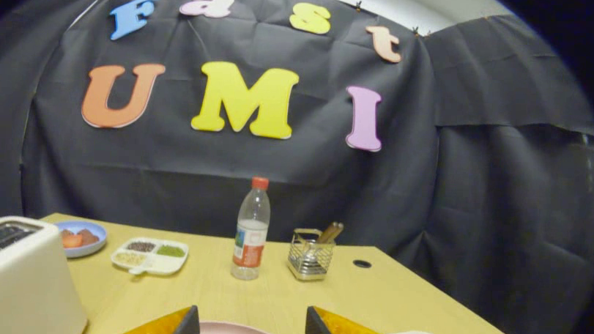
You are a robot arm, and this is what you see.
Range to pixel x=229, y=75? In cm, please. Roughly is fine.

Somewhere near 79cm.

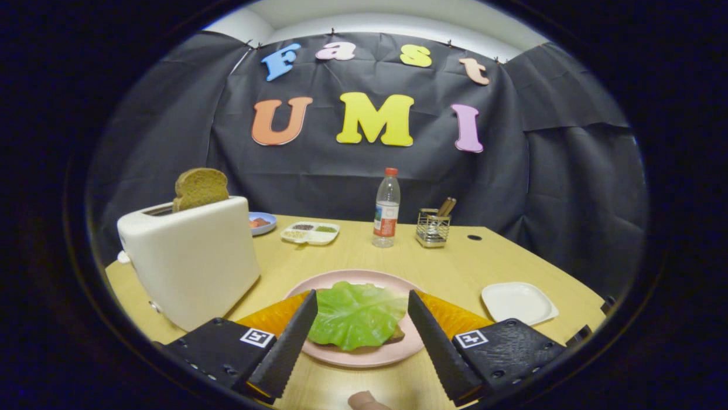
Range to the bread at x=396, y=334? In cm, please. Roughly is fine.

Somewhere near 16cm.

